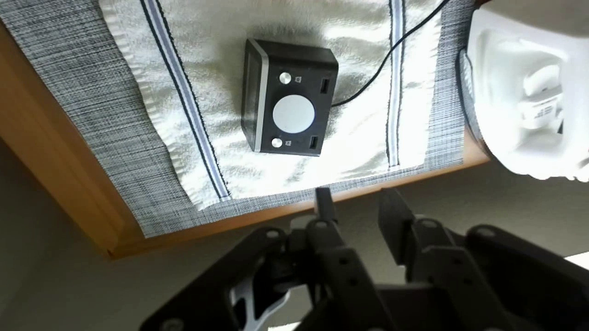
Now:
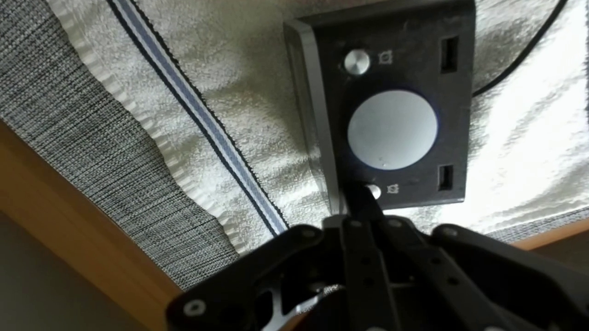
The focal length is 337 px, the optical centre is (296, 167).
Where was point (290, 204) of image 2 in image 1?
[221, 146]
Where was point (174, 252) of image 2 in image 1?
[124, 165]
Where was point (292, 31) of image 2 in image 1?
[255, 50]
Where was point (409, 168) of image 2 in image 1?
[298, 133]
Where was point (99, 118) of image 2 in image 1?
[98, 57]
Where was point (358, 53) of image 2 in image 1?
[286, 74]
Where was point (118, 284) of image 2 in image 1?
[65, 184]
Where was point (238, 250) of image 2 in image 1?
[177, 171]
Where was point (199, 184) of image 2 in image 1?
[164, 120]
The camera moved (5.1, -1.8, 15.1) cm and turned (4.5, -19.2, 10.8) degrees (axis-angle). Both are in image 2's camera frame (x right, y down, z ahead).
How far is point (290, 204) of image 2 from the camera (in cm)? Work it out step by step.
In image 1: (221, 146)
Lens distortion: small
With the camera's turn undone = (221, 146) rotated by (-4.5, 19.2, -10.8) degrees = (335, 176)
Shift in x = 335 - 290 = 45 px
Pixels from centre = 335 - 296 = 39 px
Depth = (focal length · move right - pixels from centre · move ahead) / shift = (337 · 5.1 - 39 · 15.1) / 45 = (1718.7 - 588.9) / 45 = 1129.8 / 45 = 25.1 cm
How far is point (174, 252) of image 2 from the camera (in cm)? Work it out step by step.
In image 1: (124, 165)
Lens distortion: small
With the camera's turn undone = (124, 165) rotated by (-4.5, 19.2, -10.8) degrees = (253, 210)
Shift in x = 253 - 174 = 79 px
Pixels from centre = 253 - 296 = -43 px
Depth = (focal length · move right - pixels from centre · move ahead) / shift = (337 · 5.1 - (-43) · 15.1) / 79 = (1718.7 - (-649.3)) / 79 = 2368 / 79 = 30.0 cm
